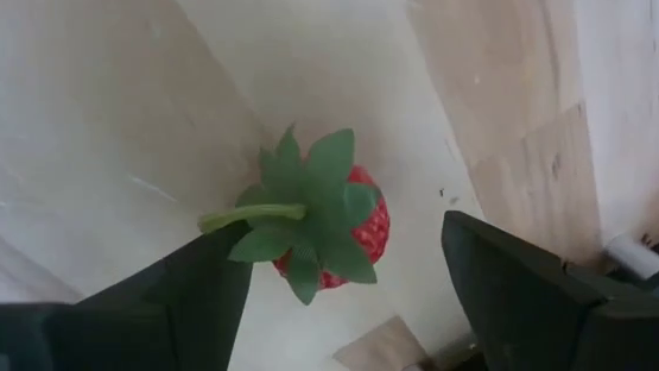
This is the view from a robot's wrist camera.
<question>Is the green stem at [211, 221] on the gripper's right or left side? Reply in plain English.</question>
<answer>In this image, the green stem at [211, 221] sits on the gripper's left.</answer>
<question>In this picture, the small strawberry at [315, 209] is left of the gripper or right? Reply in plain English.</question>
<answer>From the hand's current position, the small strawberry at [315, 209] is to the left.</answer>
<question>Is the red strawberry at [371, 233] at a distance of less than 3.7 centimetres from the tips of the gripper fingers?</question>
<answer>Yes.</answer>
